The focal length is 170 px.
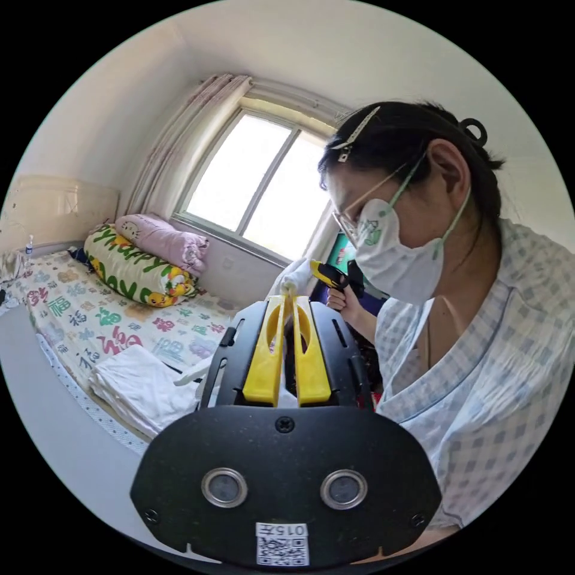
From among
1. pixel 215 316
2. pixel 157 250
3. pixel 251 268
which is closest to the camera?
pixel 157 250

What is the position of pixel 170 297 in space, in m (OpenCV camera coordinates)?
(-0.753, 0.027, 0.911)

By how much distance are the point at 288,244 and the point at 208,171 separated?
3.732 ft

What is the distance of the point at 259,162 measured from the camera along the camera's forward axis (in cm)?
134.8

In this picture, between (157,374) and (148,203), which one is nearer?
(157,374)

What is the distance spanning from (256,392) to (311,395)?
23mm

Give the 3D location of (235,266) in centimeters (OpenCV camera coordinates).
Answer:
(-46.1, -22.4, 138.0)

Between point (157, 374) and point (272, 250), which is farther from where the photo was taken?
point (272, 250)

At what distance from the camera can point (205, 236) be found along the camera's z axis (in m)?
1.281

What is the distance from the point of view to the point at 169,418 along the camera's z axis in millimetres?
353

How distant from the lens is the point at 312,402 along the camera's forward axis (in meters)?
0.060

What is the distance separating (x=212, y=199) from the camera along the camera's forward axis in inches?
55.46

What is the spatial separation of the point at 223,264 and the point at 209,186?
0.848 meters

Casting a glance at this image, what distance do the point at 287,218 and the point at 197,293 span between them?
1054mm

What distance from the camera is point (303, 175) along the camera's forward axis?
1.415 metres

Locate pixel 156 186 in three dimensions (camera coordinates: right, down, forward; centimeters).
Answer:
(-117.9, -94.2, 102.0)

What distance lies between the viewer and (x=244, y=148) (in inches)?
50.89

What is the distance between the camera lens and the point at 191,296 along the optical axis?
3.870ft

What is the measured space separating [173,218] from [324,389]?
174.1cm

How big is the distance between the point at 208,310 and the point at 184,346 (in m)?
0.476

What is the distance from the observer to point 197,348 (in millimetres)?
744

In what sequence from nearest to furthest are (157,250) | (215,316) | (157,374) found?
(157,374)
(157,250)
(215,316)

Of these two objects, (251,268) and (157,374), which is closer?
(157,374)
